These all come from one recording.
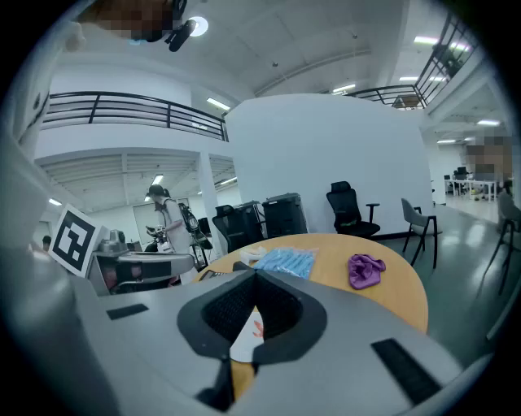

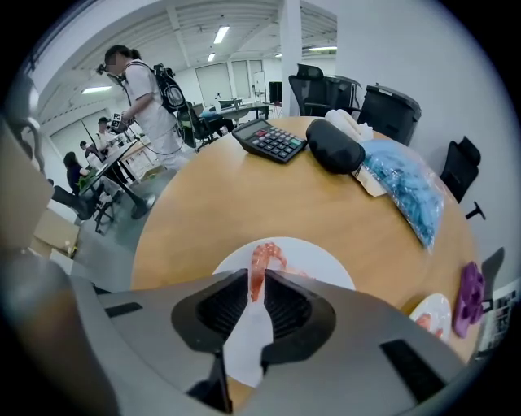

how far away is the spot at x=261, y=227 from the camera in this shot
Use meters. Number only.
0.15
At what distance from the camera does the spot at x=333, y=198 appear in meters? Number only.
0.17
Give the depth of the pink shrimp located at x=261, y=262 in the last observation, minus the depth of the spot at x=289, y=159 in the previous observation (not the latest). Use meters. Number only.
-2.10
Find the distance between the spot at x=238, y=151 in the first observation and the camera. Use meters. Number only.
2.84
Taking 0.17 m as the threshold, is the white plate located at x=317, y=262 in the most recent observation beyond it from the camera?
No.
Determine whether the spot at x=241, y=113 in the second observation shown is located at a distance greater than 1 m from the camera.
Yes.
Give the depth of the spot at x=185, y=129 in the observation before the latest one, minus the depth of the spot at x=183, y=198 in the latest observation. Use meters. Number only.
2.09
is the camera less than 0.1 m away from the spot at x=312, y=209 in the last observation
No.
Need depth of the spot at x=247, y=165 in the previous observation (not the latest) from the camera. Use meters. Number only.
2.77
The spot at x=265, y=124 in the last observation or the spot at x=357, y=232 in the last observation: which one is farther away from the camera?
spot at x=265, y=124 in the last observation
